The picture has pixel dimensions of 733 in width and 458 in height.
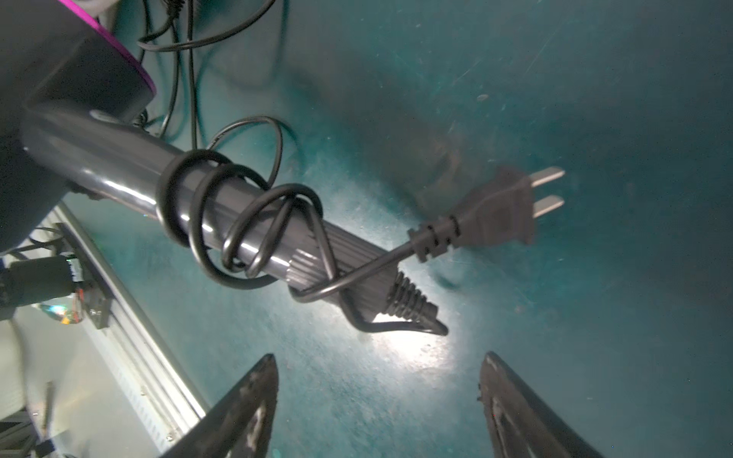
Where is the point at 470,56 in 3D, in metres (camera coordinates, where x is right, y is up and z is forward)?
(0.060, 0.098, 0.162)

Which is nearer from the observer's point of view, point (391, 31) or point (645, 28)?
point (645, 28)

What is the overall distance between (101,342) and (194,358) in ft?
0.80

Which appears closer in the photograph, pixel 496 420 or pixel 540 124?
pixel 496 420

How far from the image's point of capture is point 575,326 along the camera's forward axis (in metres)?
0.15

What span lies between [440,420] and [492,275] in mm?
108

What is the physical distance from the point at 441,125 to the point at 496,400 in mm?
145

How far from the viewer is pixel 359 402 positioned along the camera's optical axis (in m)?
0.21

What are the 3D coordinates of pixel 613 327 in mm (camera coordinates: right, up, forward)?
(130, -53, 141)

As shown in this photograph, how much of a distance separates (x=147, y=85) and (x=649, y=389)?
31.1 centimetres

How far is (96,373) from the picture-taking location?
0.44 metres

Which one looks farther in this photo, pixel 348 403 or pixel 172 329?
pixel 172 329

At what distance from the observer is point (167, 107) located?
307 mm

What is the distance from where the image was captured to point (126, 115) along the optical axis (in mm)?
140

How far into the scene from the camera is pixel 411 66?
0.585 ft

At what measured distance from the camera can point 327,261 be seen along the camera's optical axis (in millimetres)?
105

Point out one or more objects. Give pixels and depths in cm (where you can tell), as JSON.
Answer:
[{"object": "handle", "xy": [119, 158], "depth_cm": 11.0}, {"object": "cord", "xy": [194, 222]}]

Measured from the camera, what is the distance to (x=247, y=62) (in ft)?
0.81
